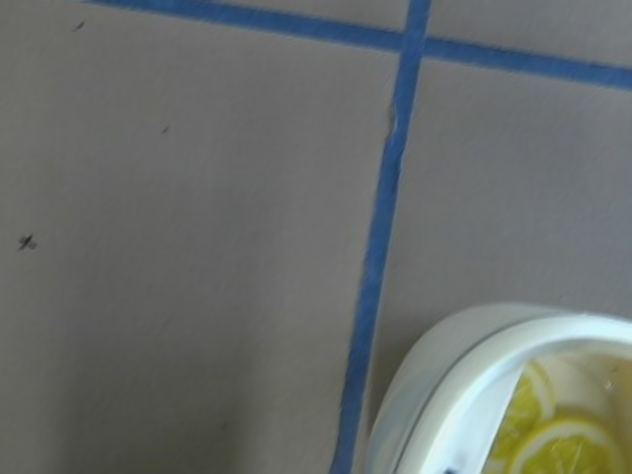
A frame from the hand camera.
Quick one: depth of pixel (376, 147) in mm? about 351 mm
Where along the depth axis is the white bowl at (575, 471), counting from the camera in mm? about 340 mm
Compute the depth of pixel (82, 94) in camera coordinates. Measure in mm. about 354 mm
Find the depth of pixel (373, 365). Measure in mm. about 349 mm
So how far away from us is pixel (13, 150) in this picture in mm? about 354 mm
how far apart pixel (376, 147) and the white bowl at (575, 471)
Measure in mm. about 179 mm
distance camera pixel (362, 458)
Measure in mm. about 349 mm
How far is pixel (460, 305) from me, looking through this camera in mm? about 349 mm
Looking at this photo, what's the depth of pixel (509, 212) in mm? about 349 mm
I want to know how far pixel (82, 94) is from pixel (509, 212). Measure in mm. about 213 mm
